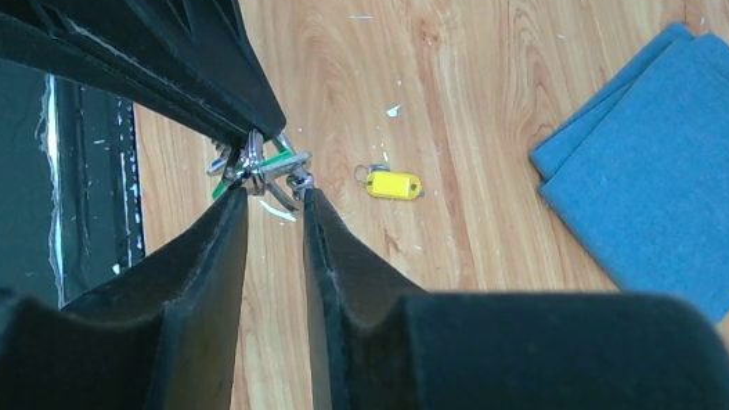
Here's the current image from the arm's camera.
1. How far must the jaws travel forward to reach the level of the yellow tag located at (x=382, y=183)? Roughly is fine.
18 cm along the approach axis.
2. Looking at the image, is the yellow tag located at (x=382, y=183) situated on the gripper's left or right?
That's right.
